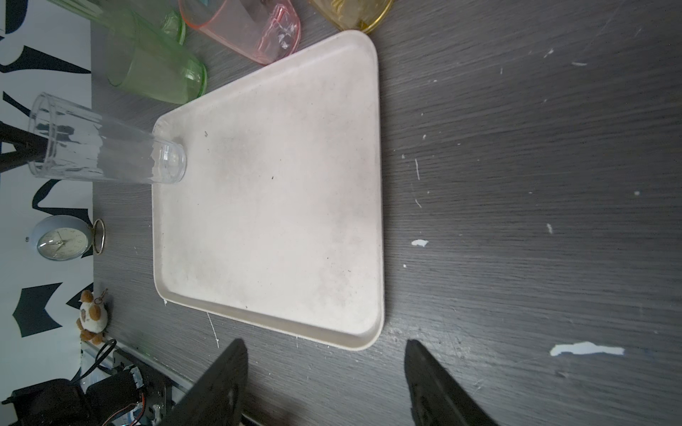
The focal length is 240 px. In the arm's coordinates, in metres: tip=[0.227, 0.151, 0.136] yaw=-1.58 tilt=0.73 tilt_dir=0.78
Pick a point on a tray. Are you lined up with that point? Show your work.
Tray: pixel (268, 244)
Where the gripper would land, going straight down: (411, 284)
Gap right in the image ~ -0.159 m
Gap up in the image ~ 0.023 m
Image right, in the arm's axes = (cos(yaw), sin(yaw)) = (cos(-1.58), sin(-1.58)) = (-0.009, -1.000)
Image up, in the arm's axes = (-sin(yaw), cos(yaw)) = (1.000, -0.009)
Move = gap right * image right + gap up * image up = -0.159 * (-0.009, -1.000) + 0.023 * (1.000, -0.009) = (0.024, 0.159) m
Target = tip + move = (0.227, 0.151) + (0.024, 0.159) = (0.251, 0.310) m
Distance to move = sqrt(0.024**2 + 0.159**2) = 0.161 m
Lined up (within 0.02 m)? 0.161 >= 0.02, so no
